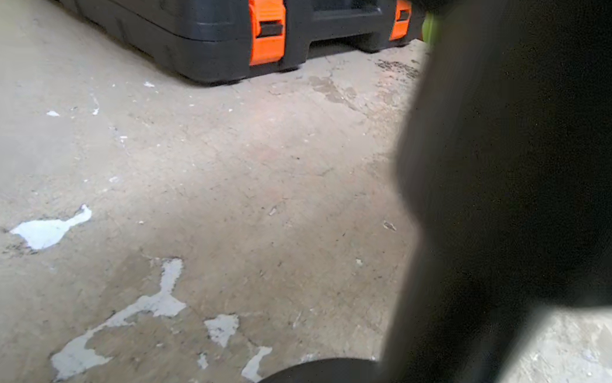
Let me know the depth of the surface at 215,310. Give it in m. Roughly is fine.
0.18
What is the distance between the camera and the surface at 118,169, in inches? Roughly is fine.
10
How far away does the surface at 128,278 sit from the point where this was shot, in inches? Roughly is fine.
8
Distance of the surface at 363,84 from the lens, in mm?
420
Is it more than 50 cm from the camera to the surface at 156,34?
no
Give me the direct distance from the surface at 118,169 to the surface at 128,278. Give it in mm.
85
